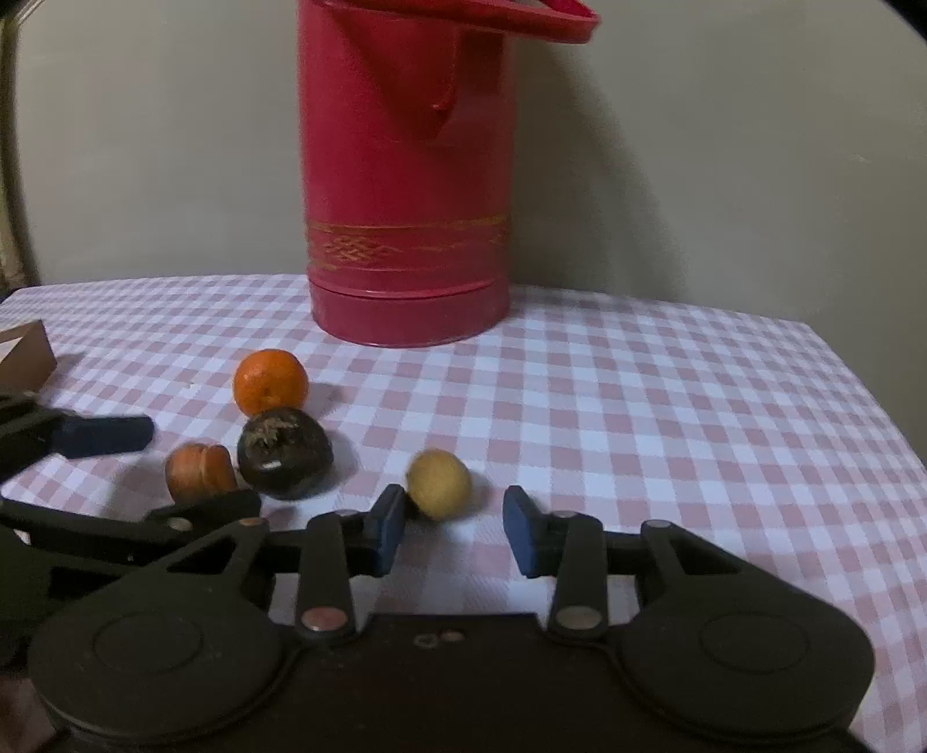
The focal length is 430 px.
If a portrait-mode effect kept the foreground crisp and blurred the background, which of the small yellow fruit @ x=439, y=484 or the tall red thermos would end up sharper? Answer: the small yellow fruit
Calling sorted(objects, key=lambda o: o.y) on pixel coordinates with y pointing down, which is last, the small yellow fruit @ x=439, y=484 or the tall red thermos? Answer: the small yellow fruit
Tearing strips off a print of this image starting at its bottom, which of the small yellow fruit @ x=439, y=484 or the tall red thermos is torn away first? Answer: the small yellow fruit
